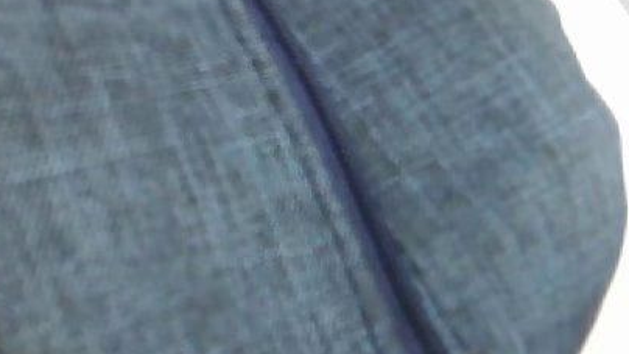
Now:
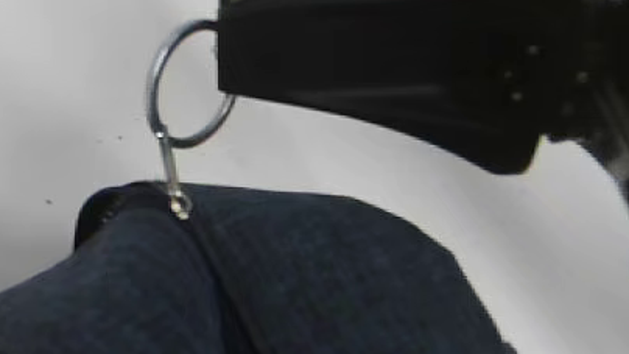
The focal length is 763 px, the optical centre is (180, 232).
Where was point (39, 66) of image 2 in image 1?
out of view
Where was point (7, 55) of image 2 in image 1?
out of view
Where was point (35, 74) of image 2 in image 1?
out of view
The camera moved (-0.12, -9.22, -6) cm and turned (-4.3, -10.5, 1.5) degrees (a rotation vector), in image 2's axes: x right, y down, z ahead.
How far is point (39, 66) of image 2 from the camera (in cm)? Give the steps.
Same point in image 1: out of view, so can't triangulate
Estimated depth ≈ 39.5 cm
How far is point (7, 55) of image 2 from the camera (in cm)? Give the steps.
Same point in image 1: out of view, so can't triangulate
Estimated depth ≈ 39.3 cm
